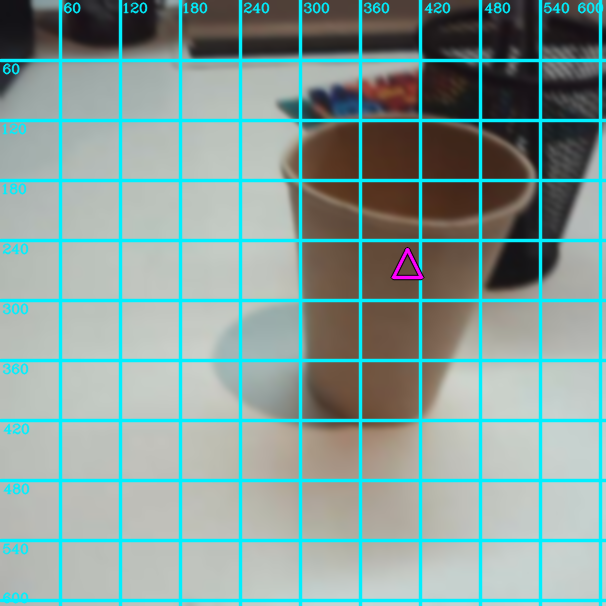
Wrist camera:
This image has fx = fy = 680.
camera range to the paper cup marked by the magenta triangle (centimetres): 19.7
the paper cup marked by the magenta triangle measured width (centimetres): 6.4
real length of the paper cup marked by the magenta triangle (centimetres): 10.6
